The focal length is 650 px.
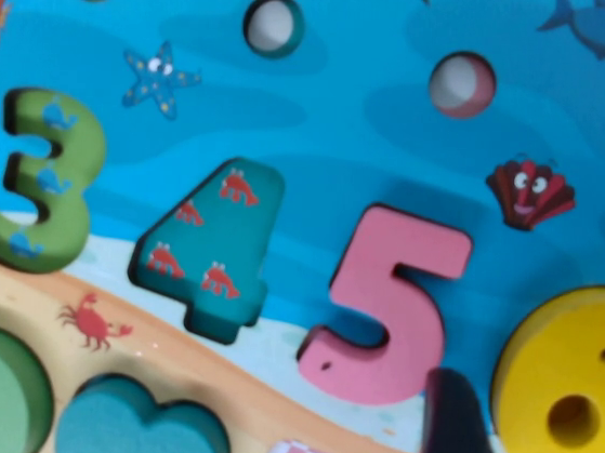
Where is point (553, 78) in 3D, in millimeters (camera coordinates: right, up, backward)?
(46, 27, -121)

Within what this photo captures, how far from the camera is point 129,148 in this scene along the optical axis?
13.5 cm

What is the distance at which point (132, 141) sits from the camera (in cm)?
13.5

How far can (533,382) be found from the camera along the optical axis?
0.408 feet

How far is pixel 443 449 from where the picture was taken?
8.5 cm

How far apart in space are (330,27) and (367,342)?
0.063 m

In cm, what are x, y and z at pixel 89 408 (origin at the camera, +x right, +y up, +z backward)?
(-4.4, -3.7, -13.5)

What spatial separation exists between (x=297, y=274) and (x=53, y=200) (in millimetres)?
54

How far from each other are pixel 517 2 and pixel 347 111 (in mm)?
36

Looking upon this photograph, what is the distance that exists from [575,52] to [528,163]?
21mm

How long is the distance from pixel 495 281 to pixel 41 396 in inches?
3.85

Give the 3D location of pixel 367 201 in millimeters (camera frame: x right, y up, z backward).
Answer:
(13, 5, -129)

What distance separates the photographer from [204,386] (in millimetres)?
138

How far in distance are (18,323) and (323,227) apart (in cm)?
7.0

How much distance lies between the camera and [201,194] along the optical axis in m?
0.135

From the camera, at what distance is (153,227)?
0.138 metres

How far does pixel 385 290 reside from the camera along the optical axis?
0.126m

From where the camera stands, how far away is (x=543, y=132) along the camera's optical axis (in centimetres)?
12.3
